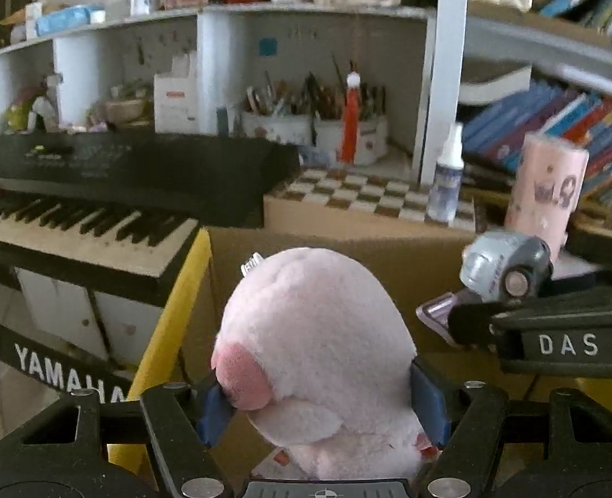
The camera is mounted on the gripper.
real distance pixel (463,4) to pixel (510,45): 26.8 cm
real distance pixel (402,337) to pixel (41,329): 146.7 cm
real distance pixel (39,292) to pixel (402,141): 112.0 cm
